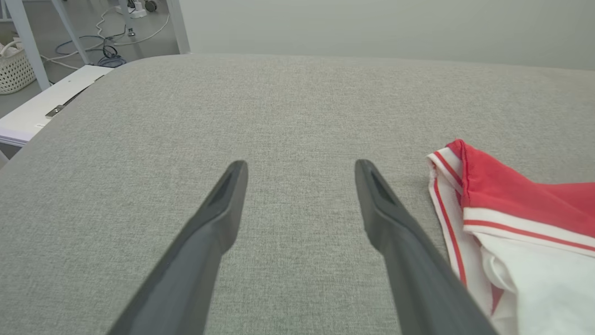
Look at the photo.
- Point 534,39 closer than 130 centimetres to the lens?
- Yes.
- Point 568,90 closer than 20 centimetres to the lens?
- No.
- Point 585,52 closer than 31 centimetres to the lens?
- No.
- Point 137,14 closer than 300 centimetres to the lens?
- Yes.
